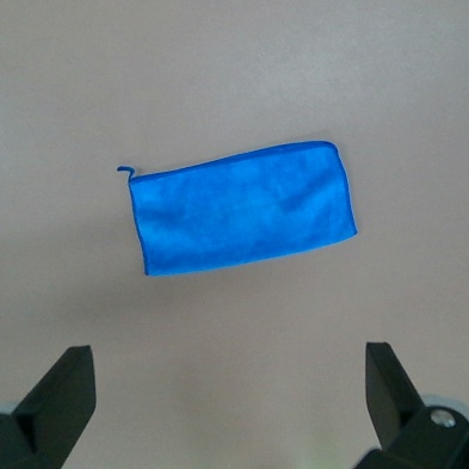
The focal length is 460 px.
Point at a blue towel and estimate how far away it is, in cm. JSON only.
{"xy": [275, 201], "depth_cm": 63.6}
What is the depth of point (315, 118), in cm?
62.5
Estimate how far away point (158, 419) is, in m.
0.674
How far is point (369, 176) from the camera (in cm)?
63.3
